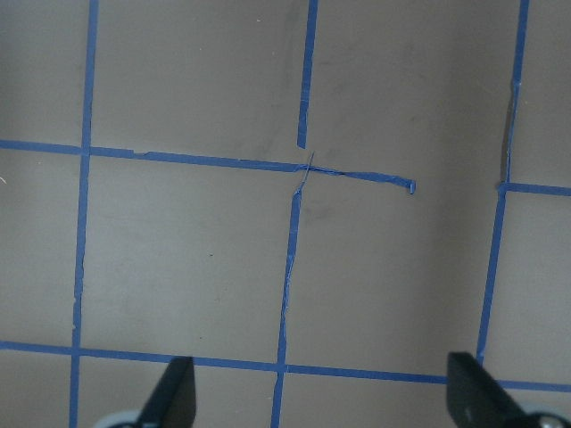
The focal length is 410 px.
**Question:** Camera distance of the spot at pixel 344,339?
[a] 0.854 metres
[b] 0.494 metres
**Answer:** b

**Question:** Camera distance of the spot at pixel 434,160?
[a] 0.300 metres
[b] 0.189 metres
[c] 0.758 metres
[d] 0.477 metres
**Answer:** d

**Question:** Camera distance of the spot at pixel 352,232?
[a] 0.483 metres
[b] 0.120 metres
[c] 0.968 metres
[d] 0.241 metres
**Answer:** a

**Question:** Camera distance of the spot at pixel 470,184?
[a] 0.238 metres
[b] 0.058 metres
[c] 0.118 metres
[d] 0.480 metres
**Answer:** d

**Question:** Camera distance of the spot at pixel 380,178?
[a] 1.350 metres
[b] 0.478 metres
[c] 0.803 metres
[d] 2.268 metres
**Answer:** b

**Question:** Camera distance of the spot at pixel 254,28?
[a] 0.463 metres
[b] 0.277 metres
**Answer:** a

